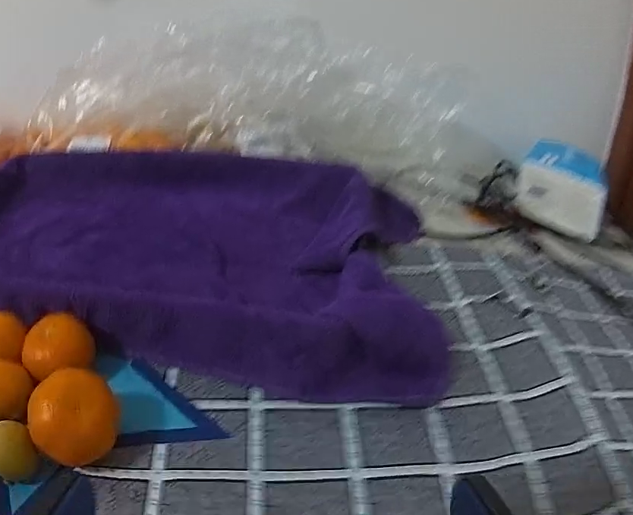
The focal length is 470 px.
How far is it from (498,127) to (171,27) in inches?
15.64

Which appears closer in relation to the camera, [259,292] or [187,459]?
[187,459]

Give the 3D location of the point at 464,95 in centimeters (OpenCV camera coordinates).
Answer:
(15.3, -17.2, 45.0)

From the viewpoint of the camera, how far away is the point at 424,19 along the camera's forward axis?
47.7 centimetres

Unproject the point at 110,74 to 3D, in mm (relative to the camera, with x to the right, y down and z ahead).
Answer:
(-211, -206, 443)

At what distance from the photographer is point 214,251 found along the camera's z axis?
311mm

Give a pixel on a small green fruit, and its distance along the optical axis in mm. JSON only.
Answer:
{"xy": [10, 451], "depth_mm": 152}

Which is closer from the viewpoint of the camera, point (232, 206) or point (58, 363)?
point (58, 363)

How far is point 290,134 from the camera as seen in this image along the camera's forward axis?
16.54 inches

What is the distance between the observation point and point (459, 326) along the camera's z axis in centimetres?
27.3

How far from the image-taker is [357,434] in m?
0.202

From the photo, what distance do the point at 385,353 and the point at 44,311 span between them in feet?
0.583

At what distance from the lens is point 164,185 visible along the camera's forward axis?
0.389m

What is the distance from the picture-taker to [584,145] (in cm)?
54.8

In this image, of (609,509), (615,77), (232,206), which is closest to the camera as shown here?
(609,509)

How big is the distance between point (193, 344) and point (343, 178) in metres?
0.202

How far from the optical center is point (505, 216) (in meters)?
0.414

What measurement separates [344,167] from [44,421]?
0.289 m
